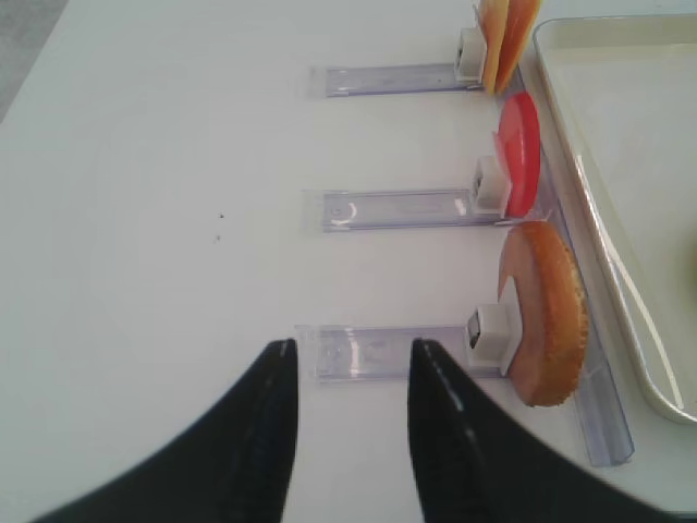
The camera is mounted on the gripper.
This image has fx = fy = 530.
> How big is the gap between the gripper tips and the tray at pixel 621,75? In m, please.
0.415 meters.
